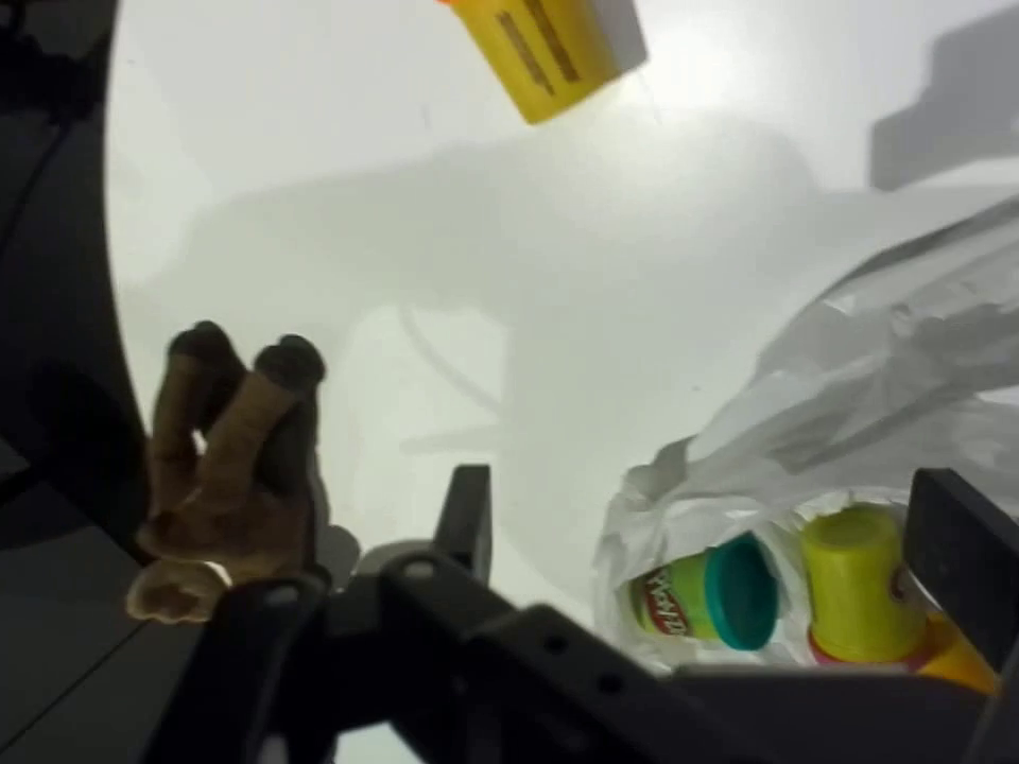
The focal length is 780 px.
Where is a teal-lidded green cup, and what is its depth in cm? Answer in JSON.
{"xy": [705, 597], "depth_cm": 33.6}
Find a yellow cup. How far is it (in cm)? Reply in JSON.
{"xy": [539, 35], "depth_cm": 25.3}
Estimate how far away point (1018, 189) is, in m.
0.258
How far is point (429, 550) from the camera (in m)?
0.123
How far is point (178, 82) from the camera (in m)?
0.378
